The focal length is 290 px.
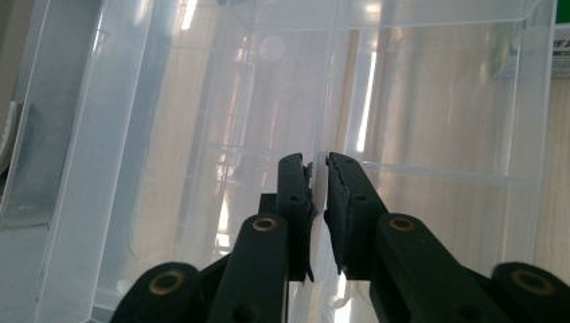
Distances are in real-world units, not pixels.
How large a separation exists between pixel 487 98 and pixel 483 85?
0.48 inches

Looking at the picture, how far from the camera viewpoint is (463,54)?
25.5cm

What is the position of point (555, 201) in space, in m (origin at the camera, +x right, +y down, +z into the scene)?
(0.207, 0.031, 0.222)

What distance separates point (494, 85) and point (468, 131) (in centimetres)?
4.3

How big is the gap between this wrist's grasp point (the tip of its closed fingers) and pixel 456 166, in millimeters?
194

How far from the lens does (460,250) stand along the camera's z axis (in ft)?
0.786

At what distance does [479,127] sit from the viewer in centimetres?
24.8

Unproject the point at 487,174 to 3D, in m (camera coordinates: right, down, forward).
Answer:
(0.168, 0.011, 0.241)

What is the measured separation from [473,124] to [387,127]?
0.231 ft

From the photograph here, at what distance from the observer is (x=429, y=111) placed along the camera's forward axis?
0.861 ft

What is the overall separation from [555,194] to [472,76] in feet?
0.371

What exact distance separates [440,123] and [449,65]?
52 millimetres

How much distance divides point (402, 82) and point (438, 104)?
3.8 cm

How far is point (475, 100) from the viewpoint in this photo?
25.0 centimetres

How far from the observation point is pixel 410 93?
26.9 cm

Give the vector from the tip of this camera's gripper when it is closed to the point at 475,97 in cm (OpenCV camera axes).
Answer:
(15.4, -6.2, 13.6)

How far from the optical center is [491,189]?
23.9 cm

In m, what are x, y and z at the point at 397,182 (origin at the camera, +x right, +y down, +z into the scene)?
(0.101, 0.019, 0.265)

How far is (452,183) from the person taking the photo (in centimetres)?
24.9

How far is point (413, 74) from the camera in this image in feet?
0.882
